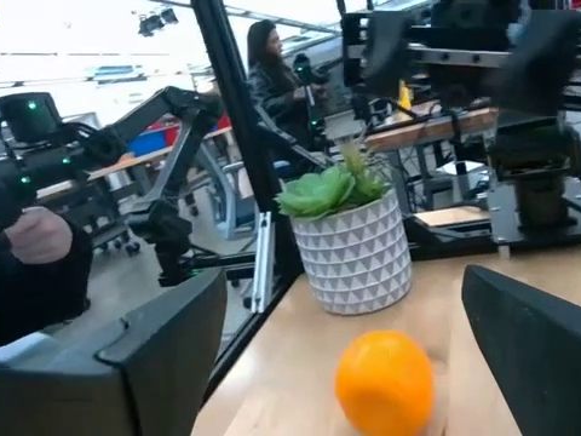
Depth reading at point <551, 396>? Tell me briefly.
Answer:
That's 7.2 cm.
How far is the plant pot at <357, 247> from where the picture was taken? Tell me briefly.
Answer:
42.3 cm.
Given 28 cm, is point <234, 118> nearer the camera than that? (yes/no)
Answer:
no
